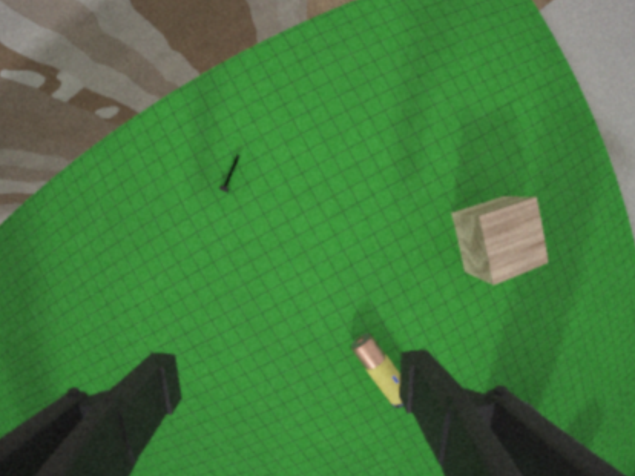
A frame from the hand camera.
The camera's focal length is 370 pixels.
How do the battery at (378, 366) and the cube at (500, 238) compare, which is closer to the camera?

The cube

Give me the depth of pixel (352, 395). A rough figure will do.

About 8 inches

Give me the depth of pixel (499, 300). A rough figure will do.

About 8 inches

Is the bolt at (229, 177) in excess of 20 inches from the lens?

No

How far away does pixel (393, 132) sit from the point where this was shot? A rough figure will do.

About 8 inches

Depth reading at pixel (394, 91)? A rough figure will do.

About 8 inches

